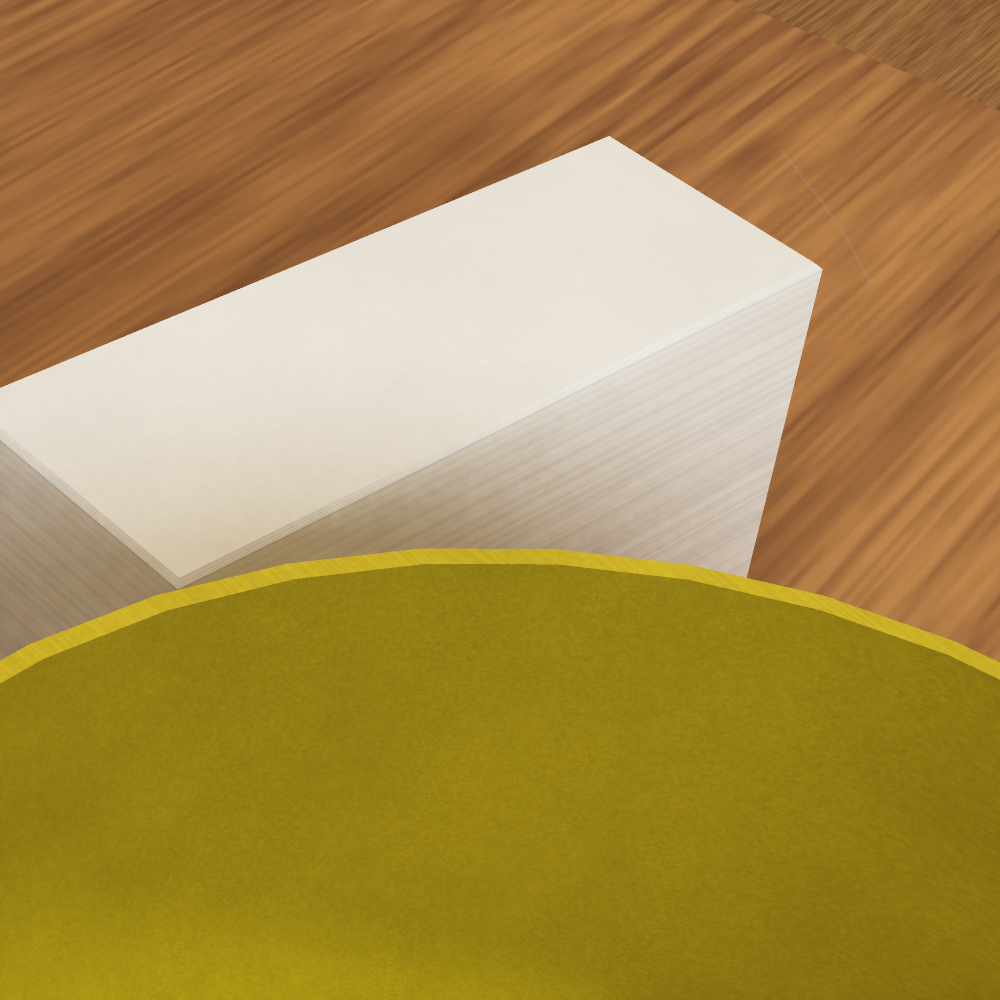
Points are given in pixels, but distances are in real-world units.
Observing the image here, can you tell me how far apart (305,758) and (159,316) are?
0.235m

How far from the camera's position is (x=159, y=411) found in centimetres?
39.8

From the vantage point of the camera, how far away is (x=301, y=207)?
1.949 feet

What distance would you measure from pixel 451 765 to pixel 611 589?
0.036 meters

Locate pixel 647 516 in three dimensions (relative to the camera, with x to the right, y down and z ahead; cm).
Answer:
(2.6, 0.3, 45.8)

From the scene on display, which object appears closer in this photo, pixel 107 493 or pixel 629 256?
pixel 107 493

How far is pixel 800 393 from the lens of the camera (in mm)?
561

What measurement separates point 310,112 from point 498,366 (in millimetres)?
226

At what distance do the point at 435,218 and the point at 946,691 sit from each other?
16.3cm

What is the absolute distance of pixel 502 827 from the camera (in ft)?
1.154

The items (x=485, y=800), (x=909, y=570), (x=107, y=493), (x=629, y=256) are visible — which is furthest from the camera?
(x=909, y=570)

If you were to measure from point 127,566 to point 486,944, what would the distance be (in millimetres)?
76

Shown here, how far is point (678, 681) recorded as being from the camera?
33.5cm

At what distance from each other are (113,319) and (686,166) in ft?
0.518

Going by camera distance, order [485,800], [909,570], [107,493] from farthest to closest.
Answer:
[909,570]
[107,493]
[485,800]

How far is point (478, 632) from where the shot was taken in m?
0.329

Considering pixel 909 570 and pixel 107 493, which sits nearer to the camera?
pixel 107 493

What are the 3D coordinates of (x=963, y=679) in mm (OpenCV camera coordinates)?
(58, 22, 321)

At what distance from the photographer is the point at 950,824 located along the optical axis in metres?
0.333

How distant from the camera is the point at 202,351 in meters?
0.412

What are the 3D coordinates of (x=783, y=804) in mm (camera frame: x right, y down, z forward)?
(38, 41, 343)

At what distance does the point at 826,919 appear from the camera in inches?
13.83

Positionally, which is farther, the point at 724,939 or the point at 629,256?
the point at 629,256
